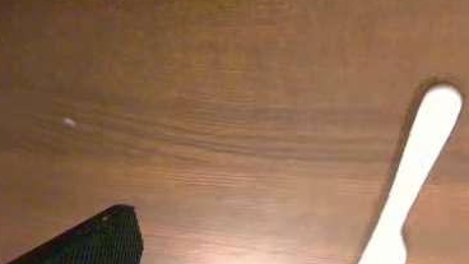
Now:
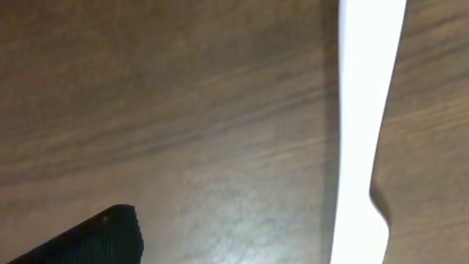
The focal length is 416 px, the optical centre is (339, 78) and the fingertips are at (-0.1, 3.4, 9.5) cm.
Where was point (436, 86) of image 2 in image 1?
[463, 174]
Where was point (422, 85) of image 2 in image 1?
[454, 171]
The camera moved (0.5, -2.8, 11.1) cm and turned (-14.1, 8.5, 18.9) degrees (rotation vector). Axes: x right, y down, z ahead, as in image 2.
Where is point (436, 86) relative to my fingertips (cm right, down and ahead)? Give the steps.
Same point in image 1: (463, 174)
Lens distortion: small
Without the rotation = (463, 174) rotated by (14.1, -8.5, -18.9) degrees = (404, 37)
Parallax in y = 37 - 86 = -49 px
Pixels from centre = 37 - 78 = -41 px
Depth = (focal length * move down - pixels from centre * move ahead) / parallax = (416 * (-2.8) - (-41) * 11.1) / (-49) = (-1164.8 - (-455.1)) / (-49) = -709.7 / (-49) = 14.5 cm
Right of the camera = (x - centre x) * depth / focal length = (436 - 339) * 14.5 / 416 = 3.4 cm
Down from the camera = (y - centre y) * depth / focal length = (86 - 78) * 14.5 / 416 = 0.3 cm
Offset = (right, down, depth) - fingertips = (3.4, 0.3, 14.5) - (-0.1, 3.4, 9.5) = (3.5, -3.1, 5.0) cm
Would the fingertips close on that exact spot? no
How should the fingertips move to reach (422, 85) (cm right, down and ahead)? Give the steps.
Same point in image 1: (454, 171)
Lens distortion: small
Without the rotation = (454, 171) rotated by (14.1, -8.5, -18.9) degrees = (396, 37)
Parallax in y = 37 - 85 = -48 px
Pixels from centre = 37 - 78 = -41 px
Depth = (focal length * move down - pixels from centre * move ahead) / parallax = (416 * (-2.8) - (-41) * 11.1) / (-48) = (-1164.8 - (-455.1)) / (-48) = -709.7 / (-48) = 14.8 cm
Right of the camera = (x - centre x) * depth / focal length = (422 - 339) * 14.8 / 416 = 3.0 cm
Down from the camera = (y - centre y) * depth / focal length = (85 - 78) * 14.8 / 416 = 0.2 cm
Offset = (right, down, depth) - fingertips = (3.0, 0.2, 14.8) - (-0.1, 3.4, 9.5) = (3.1, -3.2, 5.3) cm
Would the fingertips close on that exact spot? no
